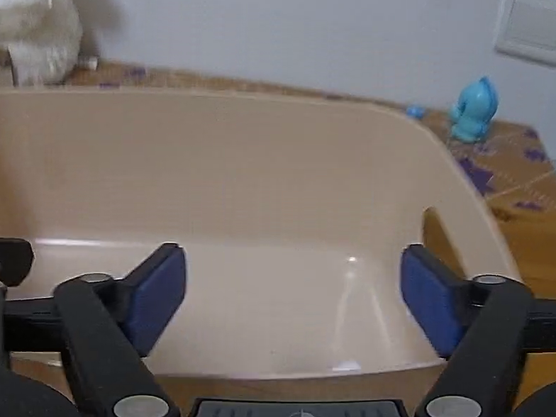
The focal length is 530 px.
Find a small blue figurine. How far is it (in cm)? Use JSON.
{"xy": [471, 116], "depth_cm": 55.4}
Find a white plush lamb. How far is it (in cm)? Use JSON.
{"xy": [26, 7], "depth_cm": 52.2}
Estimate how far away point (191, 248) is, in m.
0.36
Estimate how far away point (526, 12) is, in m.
0.57
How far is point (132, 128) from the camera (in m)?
0.33
